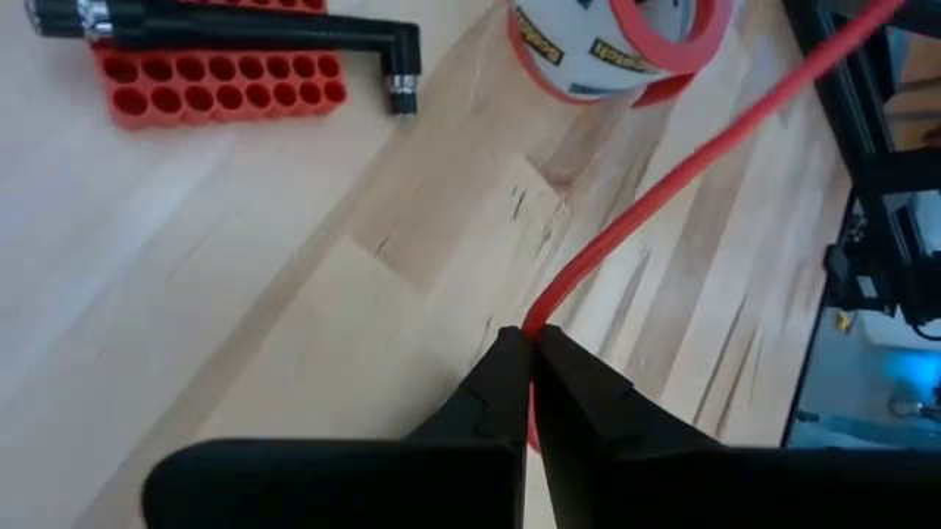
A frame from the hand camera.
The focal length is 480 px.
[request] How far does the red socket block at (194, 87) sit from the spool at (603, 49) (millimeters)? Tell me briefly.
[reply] Just about 150 mm.
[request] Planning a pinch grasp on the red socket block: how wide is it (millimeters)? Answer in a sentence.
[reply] I'd estimate 19 mm.
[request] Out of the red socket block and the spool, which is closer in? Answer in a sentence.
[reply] That would be the red socket block.
